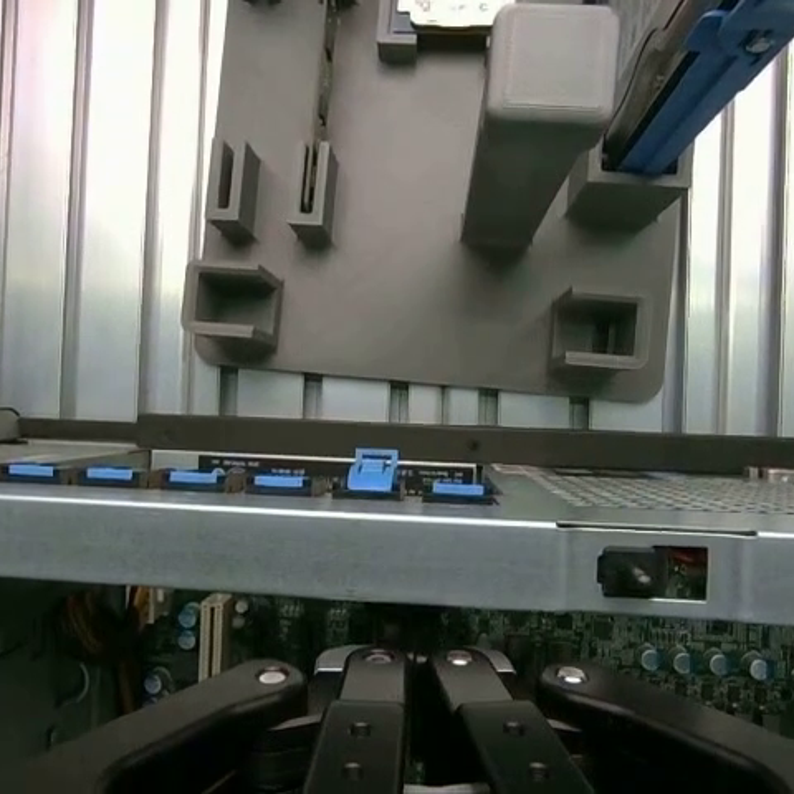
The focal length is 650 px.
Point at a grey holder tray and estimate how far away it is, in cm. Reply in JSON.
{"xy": [358, 141], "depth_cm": 29.9}
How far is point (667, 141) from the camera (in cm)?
22.7
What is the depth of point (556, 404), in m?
0.290
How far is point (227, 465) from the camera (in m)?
0.282
